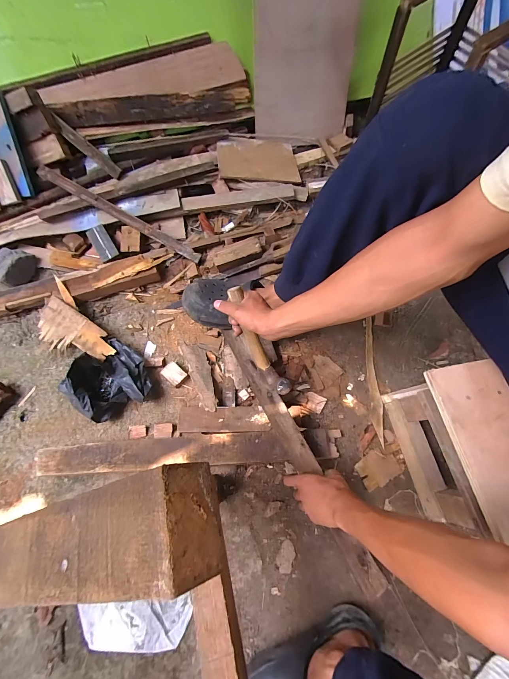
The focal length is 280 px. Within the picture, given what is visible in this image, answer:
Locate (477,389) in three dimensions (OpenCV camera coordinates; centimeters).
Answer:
(34.3, 7.8, 43.8)

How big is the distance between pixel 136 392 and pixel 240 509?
0.341 meters

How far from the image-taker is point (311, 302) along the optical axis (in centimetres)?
41.4

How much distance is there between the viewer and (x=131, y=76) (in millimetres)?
835

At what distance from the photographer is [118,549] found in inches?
5.97

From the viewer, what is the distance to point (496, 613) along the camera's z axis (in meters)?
0.203

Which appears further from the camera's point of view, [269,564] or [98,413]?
[98,413]

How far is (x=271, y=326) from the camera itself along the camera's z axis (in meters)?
0.469

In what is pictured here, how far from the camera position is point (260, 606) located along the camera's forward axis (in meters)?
0.530

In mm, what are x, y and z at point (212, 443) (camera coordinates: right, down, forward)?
(-91, 226, 609)

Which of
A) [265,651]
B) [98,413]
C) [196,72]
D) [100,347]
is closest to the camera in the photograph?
[265,651]

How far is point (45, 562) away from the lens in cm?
18.6

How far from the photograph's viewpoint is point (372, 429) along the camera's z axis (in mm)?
653

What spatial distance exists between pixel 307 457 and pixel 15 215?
102.1 centimetres

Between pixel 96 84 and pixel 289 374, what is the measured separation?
996 millimetres

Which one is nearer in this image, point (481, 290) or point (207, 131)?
point (481, 290)

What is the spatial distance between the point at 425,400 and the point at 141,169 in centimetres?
99.3

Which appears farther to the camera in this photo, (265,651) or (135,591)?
(265,651)

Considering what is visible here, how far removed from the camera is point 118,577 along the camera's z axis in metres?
0.146

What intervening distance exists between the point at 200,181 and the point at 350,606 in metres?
1.094

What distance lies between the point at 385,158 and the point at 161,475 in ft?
1.173

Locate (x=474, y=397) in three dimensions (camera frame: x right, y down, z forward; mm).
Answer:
(337, 89, 434)

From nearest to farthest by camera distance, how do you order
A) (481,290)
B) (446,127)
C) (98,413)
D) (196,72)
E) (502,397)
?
(446,127) < (481,290) < (502,397) < (98,413) < (196,72)
